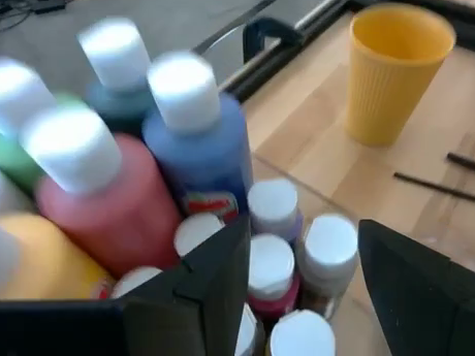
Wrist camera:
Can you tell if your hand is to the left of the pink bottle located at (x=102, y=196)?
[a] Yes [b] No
b
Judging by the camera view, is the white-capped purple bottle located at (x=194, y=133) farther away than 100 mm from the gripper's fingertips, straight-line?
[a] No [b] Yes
a
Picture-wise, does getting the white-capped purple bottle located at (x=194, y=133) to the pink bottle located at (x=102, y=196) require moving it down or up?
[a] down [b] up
a
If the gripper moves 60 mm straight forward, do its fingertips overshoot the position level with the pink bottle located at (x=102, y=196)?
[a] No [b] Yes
b
